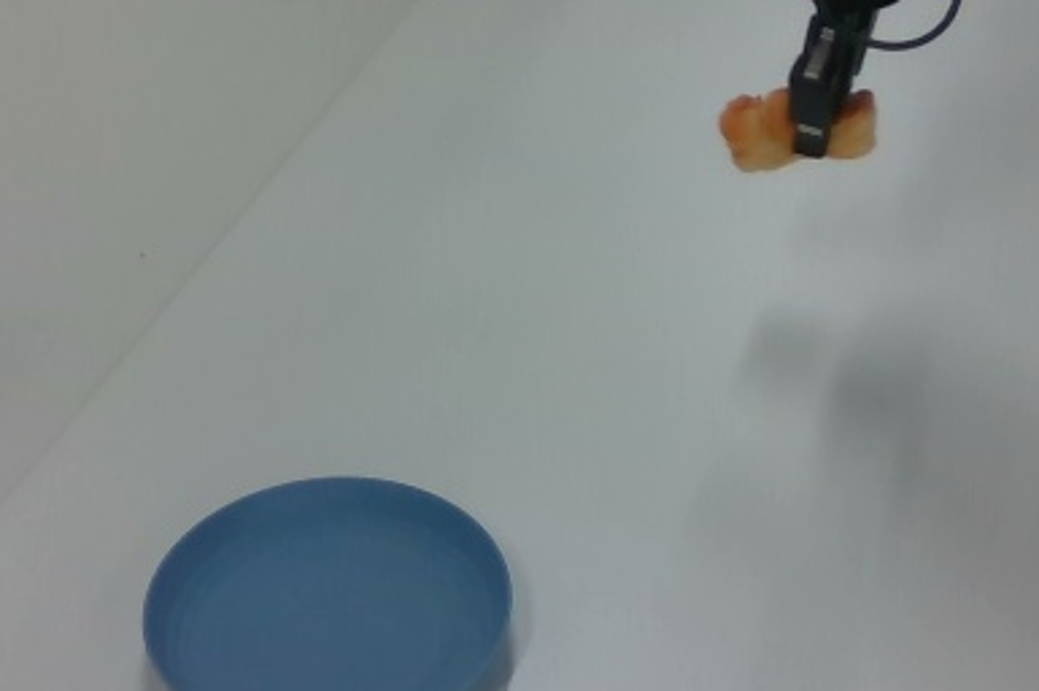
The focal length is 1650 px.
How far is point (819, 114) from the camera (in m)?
1.094
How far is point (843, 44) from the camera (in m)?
1.055
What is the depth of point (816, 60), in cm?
105.5
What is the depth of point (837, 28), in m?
1.049
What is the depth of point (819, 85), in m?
1.051
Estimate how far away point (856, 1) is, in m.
1.034
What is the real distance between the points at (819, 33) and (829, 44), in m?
0.010
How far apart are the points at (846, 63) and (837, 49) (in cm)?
3.0
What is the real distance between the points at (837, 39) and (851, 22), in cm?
1.5
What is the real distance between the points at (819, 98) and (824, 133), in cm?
6.8
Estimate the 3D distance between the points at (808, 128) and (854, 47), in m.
0.071
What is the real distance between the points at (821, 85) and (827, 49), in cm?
2.4
